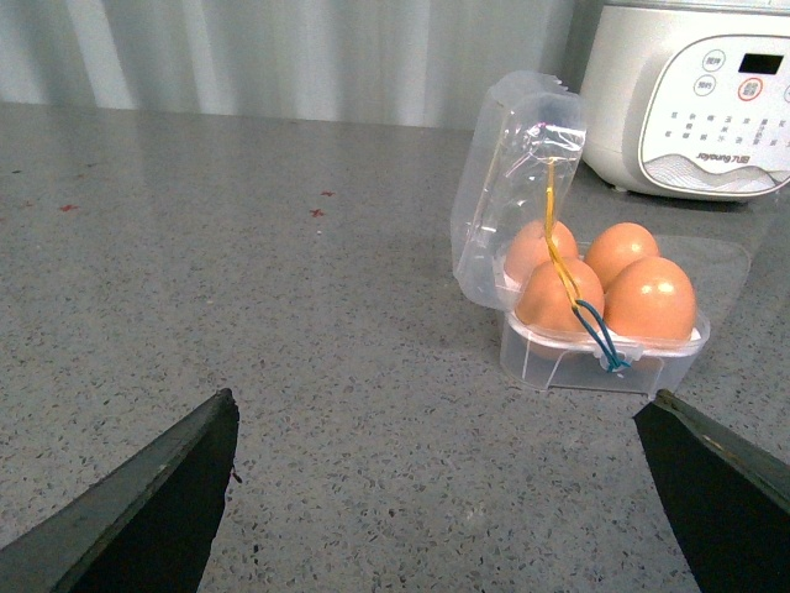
> If this image were displayed mirrored, would the white rice cooker show up on the left or right half?
left
> Which wording, closer to or farther from, turns 'the brown egg seen at (651,302) is ___ the lens than the white rice cooker' into a correct statement?
closer to
> Scanning this photo from top to bottom, which do you reach first, the white rice cooker or the brown egg seen at (651,302)?
the white rice cooker
> Suppose a depth sensor read the white rice cooker as exactly as far away as the brown egg seen at (651,302), and the reading for the brown egg seen at (651,302) was accurate. Was the reading for the white rice cooker too low or too high?
too low
> From the camera's own point of view, is the white rice cooker toward its left or right?
right
> If I flick the brown egg seen at (651,302) sideways toward whichever left-or-right border of the image is closest, does it go left or right?
right
